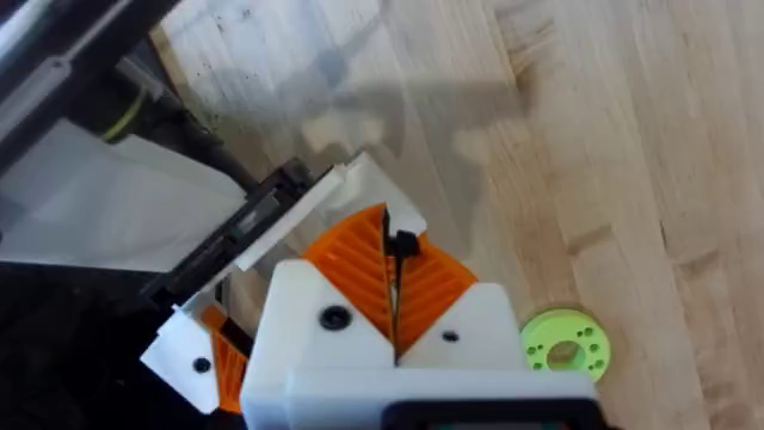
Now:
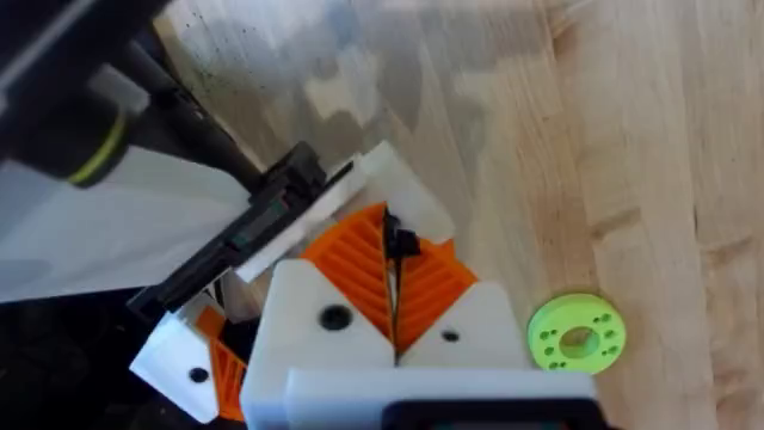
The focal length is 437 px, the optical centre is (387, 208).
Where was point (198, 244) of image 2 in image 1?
[203, 237]
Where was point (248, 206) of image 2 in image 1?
[245, 202]
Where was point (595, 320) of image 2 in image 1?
[579, 334]
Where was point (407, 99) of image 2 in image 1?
[391, 131]
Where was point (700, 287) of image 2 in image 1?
[676, 299]
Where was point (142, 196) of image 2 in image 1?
[160, 182]
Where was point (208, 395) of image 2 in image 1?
[210, 386]
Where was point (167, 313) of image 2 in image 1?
[175, 307]
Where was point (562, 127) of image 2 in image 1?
[531, 151]
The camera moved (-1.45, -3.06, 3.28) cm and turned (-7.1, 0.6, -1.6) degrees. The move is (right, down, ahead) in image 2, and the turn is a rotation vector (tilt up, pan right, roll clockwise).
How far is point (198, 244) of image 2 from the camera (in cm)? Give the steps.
Match in image 1: (203, 237)
Lens distortion: small
Corrected for the turn = (203, 237) rotated by (7.1, -0.6, 1.6) degrees = (198, 178)
Shift in y = 178 − 244 = -66 px
Pixels from centre = 178 − 208 = -30 px
Depth = (focal length × move down − pixels from centre × move ahead) ÷ shift = (437 × (-3.06) − (-30) × 3.28) ÷ (-66) = (-1337.22 − (-98.4)) ÷ (-66) = -1238.82 ÷ (-66) = 18.8 cm
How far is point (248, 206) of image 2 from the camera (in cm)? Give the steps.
Match in image 1: (245, 202)
Lens distortion: small
Corrected for the turn = (245, 202) rotated by (7.1, -0.6, 1.6) degrees = (239, 143)
Shift in y = 143 − 206 = -63 px
Pixels from centre = 143 − 208 = -65 px
Depth = (focal length × move down − pixels from centre × move ahead) ÷ shift = (437 × (-3.06) − (-65) × 3.28) ÷ (-63) = (-1337.22 − (-213.2)) ÷ (-63) = -1124.02 ÷ (-63) = 17.8 cm
